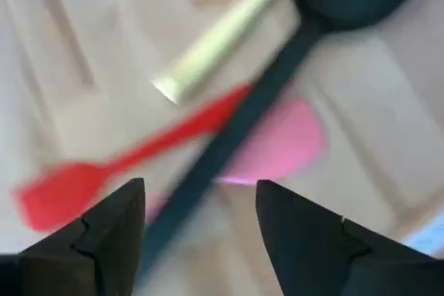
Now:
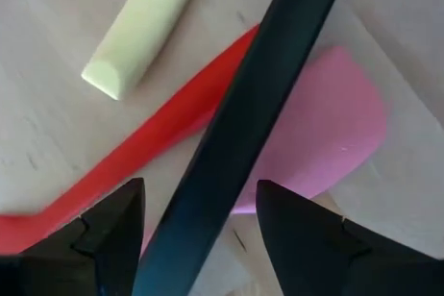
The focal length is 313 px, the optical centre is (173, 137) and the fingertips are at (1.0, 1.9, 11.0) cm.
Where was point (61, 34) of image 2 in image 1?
[146, 58]
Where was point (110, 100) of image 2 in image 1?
[167, 102]
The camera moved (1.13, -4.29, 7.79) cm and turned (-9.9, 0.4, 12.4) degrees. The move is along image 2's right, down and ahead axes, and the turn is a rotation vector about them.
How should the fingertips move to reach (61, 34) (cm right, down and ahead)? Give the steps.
Same point in image 1: (146, 58)
Lens distortion: small
Without the rotation = (146, 58) rotated by (9.9, -0.4, -12.4) degrees = (119, 6)
Disparity in x = 119 − 61 = 58 px
Pixels from centre = 119 − 173 = -54 px
Depth = (focal length × move right − pixels from centre × move ahead) / disparity = (313 × 1.13 − (-54) × 7.79) / 58 = (353.69 − (-420.66)) / 58 = 774.35 / 58 = 13.4 cm
Right of the camera = (x − centre x) × depth / focal length = (61 − 173) × 13.4 / 313 = -4.8 cm
Down from the camera = (y − centre y) × depth / focal length = (34 − 137) × 13.4 / 313 = -4.4 cm
From the fingertips = (right, down, depth) − fingertips = (-4.8, -4.4, 13.4) − (1.0, 1.9, 11.0) = (-5.8, -6.3, 2.4) cm
Is that point where the fingertips would close? no
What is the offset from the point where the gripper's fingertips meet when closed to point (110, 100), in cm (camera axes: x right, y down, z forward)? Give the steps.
Same point in image 1: (167, 102)
Lens distortion: small
Without the rotation = (167, 102) rotated by (9.9, -0.4, -12.4) degrees = (151, 48)
Disparity in y = 48 − 100 = -52 px
Pixels from centre = 48 − 137 = -89 px
Depth = (focal length × move down − pixels from centre × move ahead) / disparity = (313 × (-4.29) − (-89) × 7.79) / (-52) = (-1342.77 − (-693.31)) / (-52) = -649.46 / (-52) = 12.5 cm
Right of the camera = (x − centre x) × depth / focal length = (110 − 173) × 12.5 / 313 = -2.5 cm
Down from the camera = (y − centre y) × depth / focal length = (100 − 137) × 12.5 / 313 = -1.5 cm
From the fingertips = (right, down, depth) − fingertips = (-2.5, -1.5, 12.5) − (1.0, 1.9, 11.0) = (-3.5, -3.4, 1.5) cm
Is that point where the fingertips would close? no
